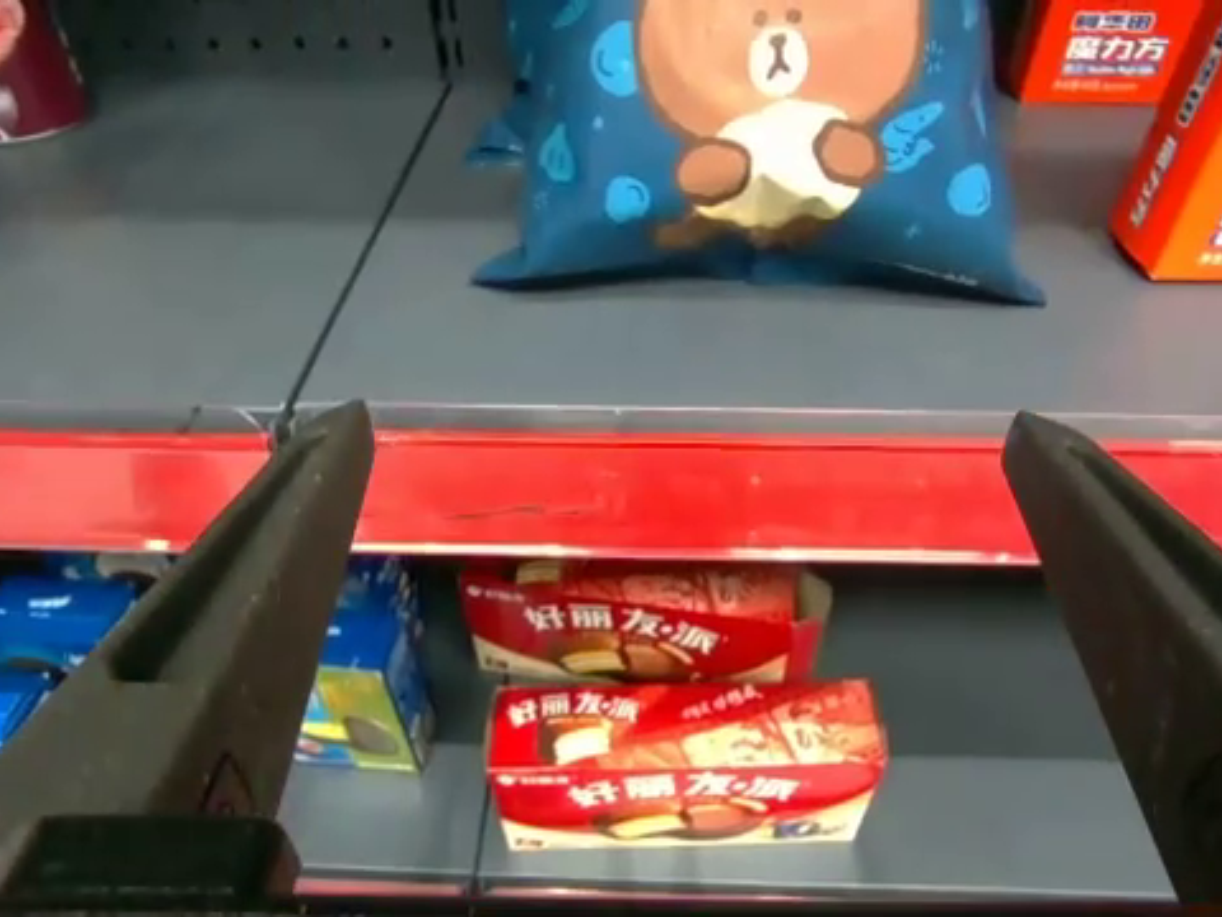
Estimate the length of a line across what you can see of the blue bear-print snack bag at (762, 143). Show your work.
Actual span ≈ 15.9 cm
Endpoints: (524, 137), (1003, 151)
Apparent span = √((1003 - 524)² + (151 - 137)²) = 479 px
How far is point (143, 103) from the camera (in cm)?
45.7
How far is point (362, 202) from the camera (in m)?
0.366
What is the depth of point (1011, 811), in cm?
59.2
